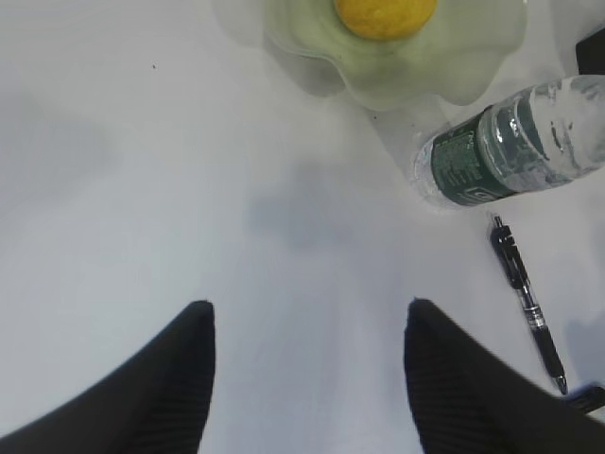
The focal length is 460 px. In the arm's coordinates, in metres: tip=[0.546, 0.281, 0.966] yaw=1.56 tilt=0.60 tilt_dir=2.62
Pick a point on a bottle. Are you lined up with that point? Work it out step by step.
Bottle: at (536, 141)
Where the gripper would land if it went straight down: (212, 300)
Error right in the image ≈ 0.157 m
Error up in the image ≈ 0.091 m
Image right, in the arm's axes = (cos(yaw), sin(yaw)) = (cos(1.56), sin(1.56)) = (0.011, 1.000)
Image up, in the arm's axes = (-sin(yaw), cos(yaw)) = (-1.000, 0.011)
Move = error right × image right + error up × image up = 0.157 × (0.011, 1.000) + 0.091 × (-1.000, 0.011) = (-0.089, 0.158) m
Goal = tip + move = (0.546, 0.281) + (-0.089, 0.158) = (0.457, 0.439) m
Distance to move = √((-0.089)² + 0.158²) = 0.181 m
Lined up (within 0.02 m)? 0.181 ≥ 0.02, so no
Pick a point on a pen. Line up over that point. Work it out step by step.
Pen: at (503, 241)
Where the gripper would land if it went straight down: (212, 300)
Error right in the image ≈ 0.224 m
Error up in the image ≈ 0.046 m
Image right, in the arm's axes = (cos(yaw), sin(yaw)) = (cos(1.56), sin(1.56)) = (0.011, 1.000)
Image up, in the arm's axes = (-sin(yaw), cos(yaw)) = (-1.000, 0.011)
Move = error right × image right + error up × image up = 0.224 × (0.011, 1.000) + 0.046 × (-1.000, 0.011) = (-0.044, 0.225) m
Goal = tip + move = (0.546, 0.281) + (-0.044, 0.225) = (0.502, 0.506) m
Distance to move = √((-0.044)² + 0.225²) = 0.229 m
Lined up before moving (within 0.02 m)? 0.229 ≥ 0.02, so no
